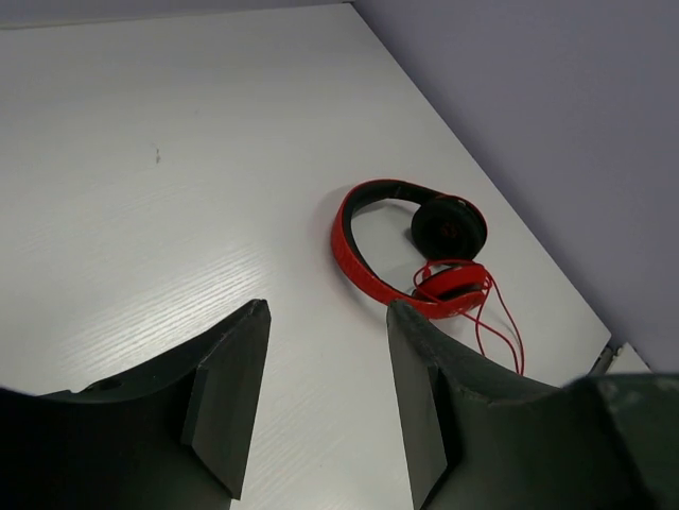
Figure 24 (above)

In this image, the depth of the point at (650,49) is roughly 48 cm.
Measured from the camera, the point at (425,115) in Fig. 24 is 66 cm away.
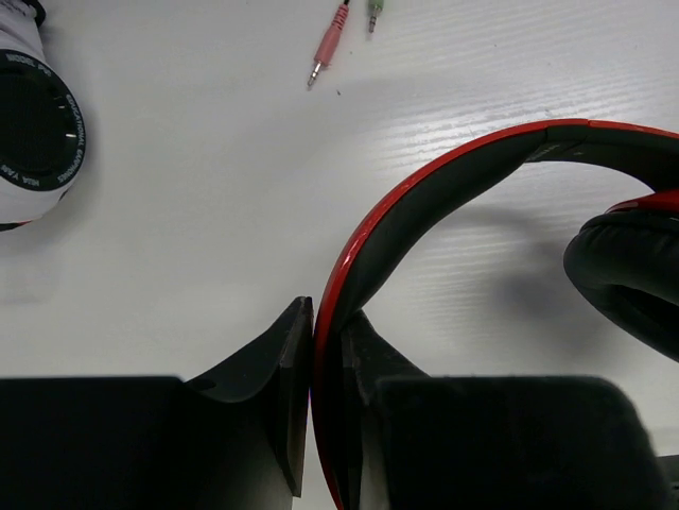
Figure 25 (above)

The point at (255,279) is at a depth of 25 cm.
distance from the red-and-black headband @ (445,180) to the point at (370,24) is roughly 15 cm
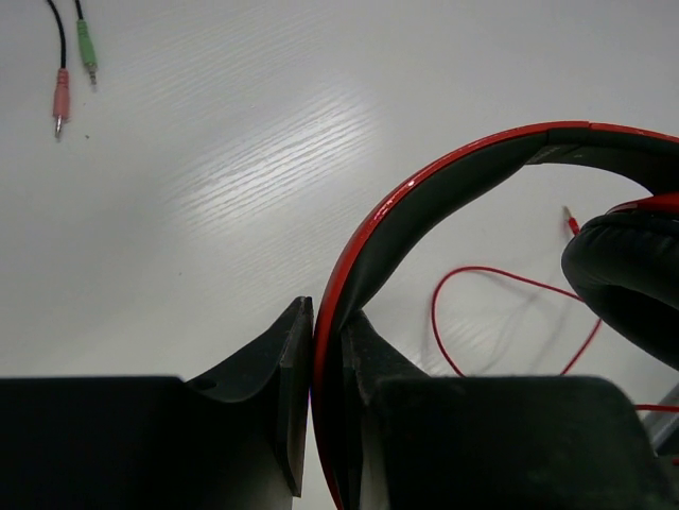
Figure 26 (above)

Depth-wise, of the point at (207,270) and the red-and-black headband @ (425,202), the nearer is the red-and-black headband @ (425,202).
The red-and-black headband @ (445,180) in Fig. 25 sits 13 cm from the camera.
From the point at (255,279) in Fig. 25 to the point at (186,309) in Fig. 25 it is 5 cm.
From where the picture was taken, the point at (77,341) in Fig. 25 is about 26 cm away.
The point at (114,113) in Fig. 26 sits 29 cm from the camera.
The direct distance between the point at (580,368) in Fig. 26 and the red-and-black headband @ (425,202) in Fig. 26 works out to 34 cm.
